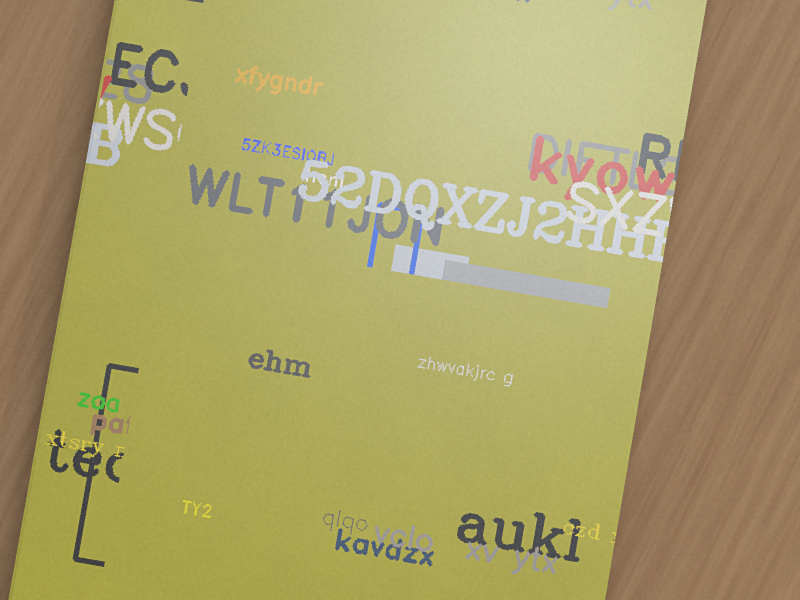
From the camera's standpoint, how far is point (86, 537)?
655mm

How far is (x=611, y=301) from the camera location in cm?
65.6

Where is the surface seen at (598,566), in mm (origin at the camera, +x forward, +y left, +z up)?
(654, -56, -75)

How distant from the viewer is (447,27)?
0.66 metres

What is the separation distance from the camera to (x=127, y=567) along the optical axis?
0.65 metres

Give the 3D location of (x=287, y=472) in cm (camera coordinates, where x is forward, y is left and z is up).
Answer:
(65.5, 3.1, -4.8)

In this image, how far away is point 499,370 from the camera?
656mm

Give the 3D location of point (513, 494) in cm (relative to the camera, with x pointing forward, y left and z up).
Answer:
(65.5, -3.2, -5.4)

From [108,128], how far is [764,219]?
190mm

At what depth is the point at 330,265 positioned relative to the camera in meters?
0.66

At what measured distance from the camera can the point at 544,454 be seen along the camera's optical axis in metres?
0.66

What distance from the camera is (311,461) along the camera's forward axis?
655 millimetres

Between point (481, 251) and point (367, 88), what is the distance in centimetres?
5.6

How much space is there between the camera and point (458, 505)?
65.5 centimetres

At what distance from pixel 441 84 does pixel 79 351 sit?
126 millimetres

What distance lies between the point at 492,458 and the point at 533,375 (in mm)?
26

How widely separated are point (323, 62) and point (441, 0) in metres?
0.04

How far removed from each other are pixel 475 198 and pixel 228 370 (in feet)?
0.28
